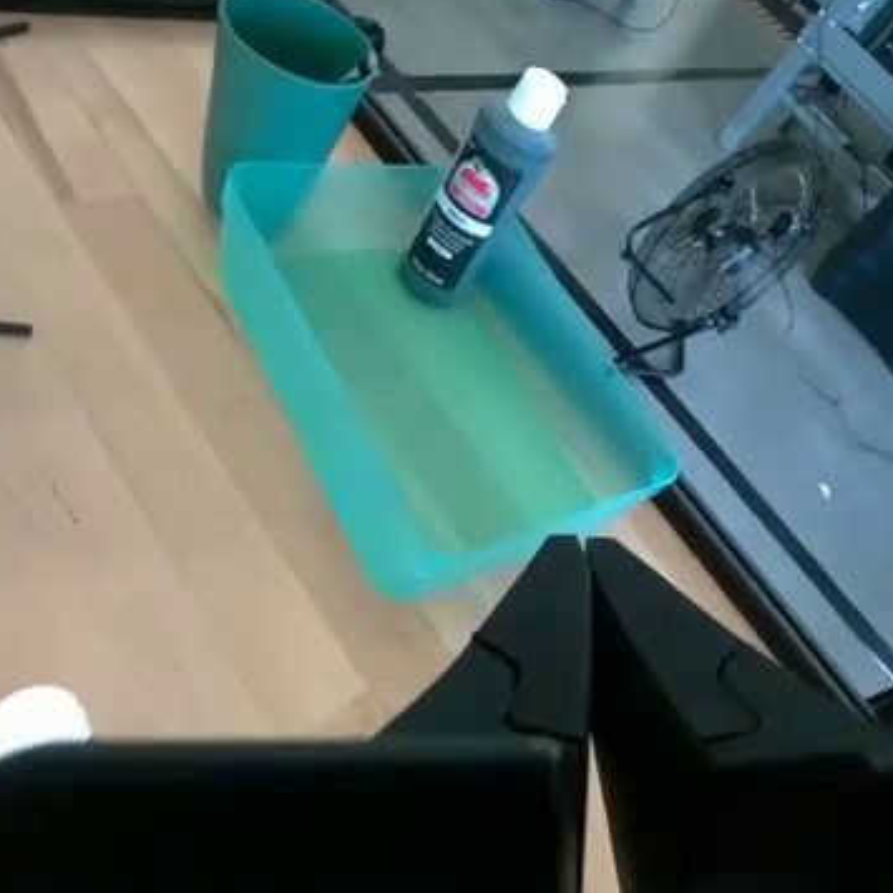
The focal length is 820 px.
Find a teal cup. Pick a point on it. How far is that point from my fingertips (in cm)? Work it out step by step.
Where the fingertips would meet: pixel (591, 572), depth ≈ 10.9 cm
Teal cup: pixel (260, 129), depth ≈ 44.2 cm
Ahead = object depth − fingertip depth = 44.2 − 10.9 = 33.3 cm
Right of the fingertips ≈ -14.7 cm
Down from the fingertips ≈ -18.3 cm
Distance = √(ahead² + right² + down²) = √(33.3² + (-14.7)² + (-18.3)²) = 40.7 cm
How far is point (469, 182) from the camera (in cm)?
48.4
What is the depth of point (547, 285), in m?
0.542
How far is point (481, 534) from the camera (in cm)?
46.4
